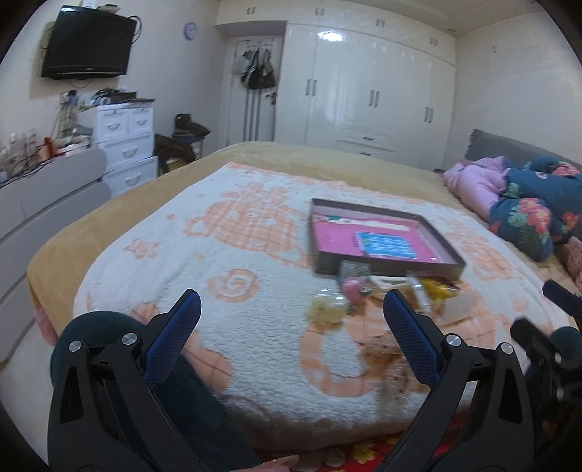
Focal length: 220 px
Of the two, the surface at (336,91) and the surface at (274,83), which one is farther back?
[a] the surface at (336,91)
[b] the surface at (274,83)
b
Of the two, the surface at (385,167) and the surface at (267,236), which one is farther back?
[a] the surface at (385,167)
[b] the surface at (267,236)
a
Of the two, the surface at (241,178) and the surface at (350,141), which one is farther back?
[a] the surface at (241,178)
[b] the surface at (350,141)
b
